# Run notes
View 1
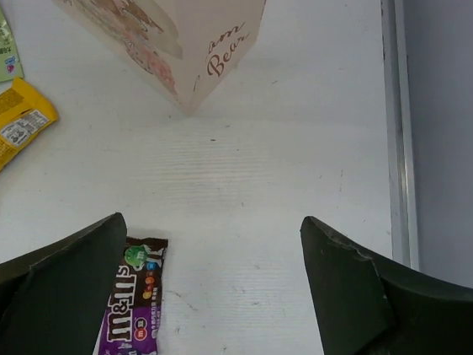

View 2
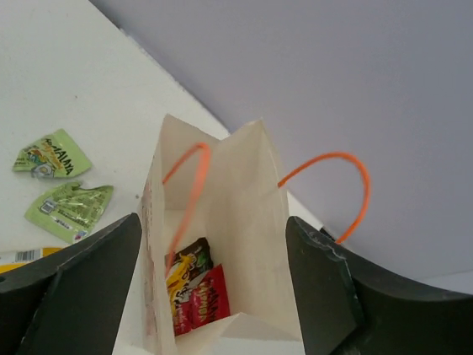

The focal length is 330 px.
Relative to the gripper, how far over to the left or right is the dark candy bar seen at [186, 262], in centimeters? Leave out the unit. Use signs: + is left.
5.5
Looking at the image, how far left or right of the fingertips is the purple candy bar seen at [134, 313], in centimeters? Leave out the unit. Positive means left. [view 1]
8.3
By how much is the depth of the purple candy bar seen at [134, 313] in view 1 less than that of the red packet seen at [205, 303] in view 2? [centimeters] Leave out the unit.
15.8
